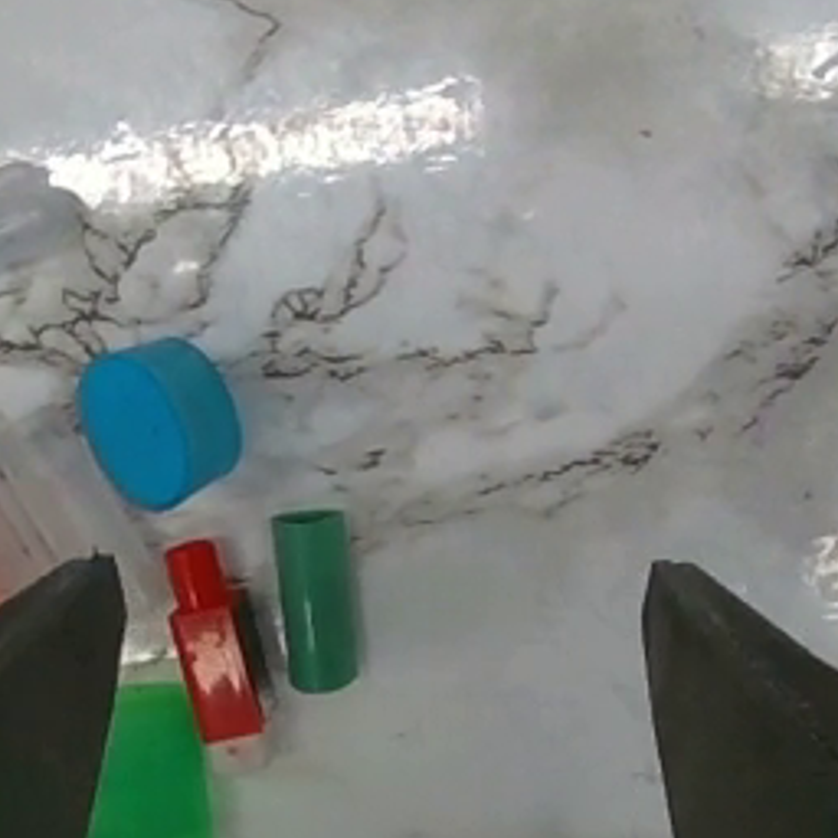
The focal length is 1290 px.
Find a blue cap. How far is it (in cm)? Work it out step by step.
Position in the image: (155, 404)
Edge pixels: (126, 352), (195, 489)
Span in the image = sqrt((195 - 126)^2 + (489 - 352)^2) = 153 px
True span ≈ 2.4 cm
Depth = focal length * true span / span in the image = 1290 * 2.4 / 153 = 20.2 cm
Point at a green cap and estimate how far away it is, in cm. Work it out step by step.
Position in the image: (315, 574)
Edge pixels: (308, 513), (328, 692)
Span in the image = sqrt((328 - 308)^2 + (692 - 513)^2) = 180 px
True span ≈ 3.2 cm
Depth = focal length * true span / span in the image = 1290 * 3.2 / 180 = 22.9 cm
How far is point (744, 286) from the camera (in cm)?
21.5
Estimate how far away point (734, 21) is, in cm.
21.0
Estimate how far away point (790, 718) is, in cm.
9.7
